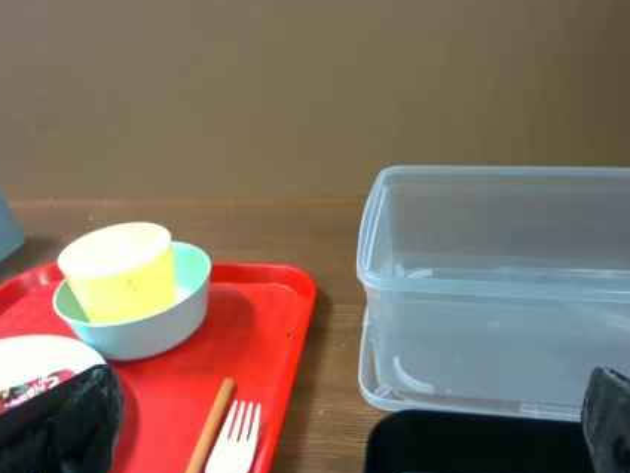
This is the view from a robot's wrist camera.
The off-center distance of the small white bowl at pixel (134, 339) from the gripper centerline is 15.8 centimetres left.
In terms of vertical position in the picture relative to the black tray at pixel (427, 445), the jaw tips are further up.
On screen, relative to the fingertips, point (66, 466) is lower.
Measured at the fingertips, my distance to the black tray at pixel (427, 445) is 20.2 centimetres.
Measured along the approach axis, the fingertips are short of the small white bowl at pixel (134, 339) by 20.4 centimetres.
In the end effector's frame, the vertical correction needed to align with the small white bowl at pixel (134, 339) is 15.6 centimetres down.
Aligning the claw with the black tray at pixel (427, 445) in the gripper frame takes 4.1 centimetres right and 15.8 centimetres down.
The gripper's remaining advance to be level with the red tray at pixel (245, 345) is 23.0 centimetres.
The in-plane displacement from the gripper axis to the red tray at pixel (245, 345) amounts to 8.5 centimetres left and 18.2 centimetres down.
